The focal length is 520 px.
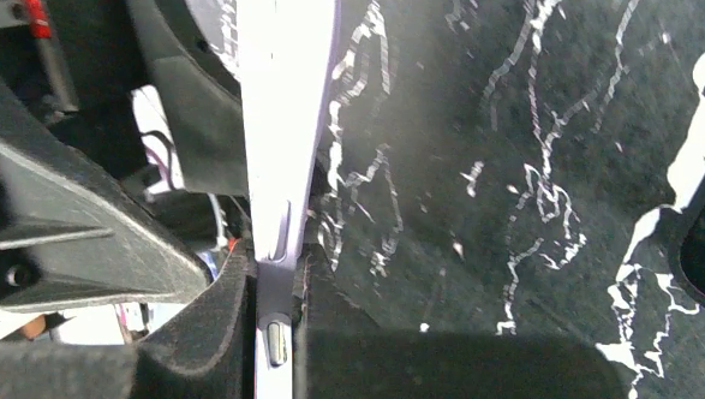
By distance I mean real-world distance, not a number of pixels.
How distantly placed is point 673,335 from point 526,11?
4.49 inches

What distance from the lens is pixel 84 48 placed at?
7.40 inches

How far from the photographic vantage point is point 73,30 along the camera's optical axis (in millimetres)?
184

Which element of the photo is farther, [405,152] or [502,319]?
[405,152]

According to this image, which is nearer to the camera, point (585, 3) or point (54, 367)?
point (54, 367)

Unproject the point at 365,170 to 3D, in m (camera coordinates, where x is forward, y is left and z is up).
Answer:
(0.280, -0.006, 0.016)

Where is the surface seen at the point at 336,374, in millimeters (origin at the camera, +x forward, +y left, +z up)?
(33, 1, -11)

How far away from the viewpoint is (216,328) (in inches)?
3.25

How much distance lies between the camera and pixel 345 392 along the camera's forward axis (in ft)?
0.106

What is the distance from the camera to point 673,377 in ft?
0.561

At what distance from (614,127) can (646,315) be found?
0.198 ft

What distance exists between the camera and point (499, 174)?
0.208 metres

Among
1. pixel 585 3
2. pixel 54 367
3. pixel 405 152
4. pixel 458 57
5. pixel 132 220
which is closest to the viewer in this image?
pixel 54 367

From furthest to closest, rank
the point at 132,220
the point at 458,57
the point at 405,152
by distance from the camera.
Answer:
1. the point at 405,152
2. the point at 458,57
3. the point at 132,220

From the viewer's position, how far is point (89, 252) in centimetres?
15.3

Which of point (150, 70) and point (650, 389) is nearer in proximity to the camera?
point (650, 389)

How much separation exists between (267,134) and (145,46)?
0.454 feet

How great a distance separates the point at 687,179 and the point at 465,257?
0.317 feet

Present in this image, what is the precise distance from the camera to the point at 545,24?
0.177m

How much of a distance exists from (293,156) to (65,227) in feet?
0.293

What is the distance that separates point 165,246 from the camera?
141mm

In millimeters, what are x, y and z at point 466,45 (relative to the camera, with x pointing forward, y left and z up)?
(206, -44, 60)

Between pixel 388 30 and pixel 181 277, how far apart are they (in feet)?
0.504
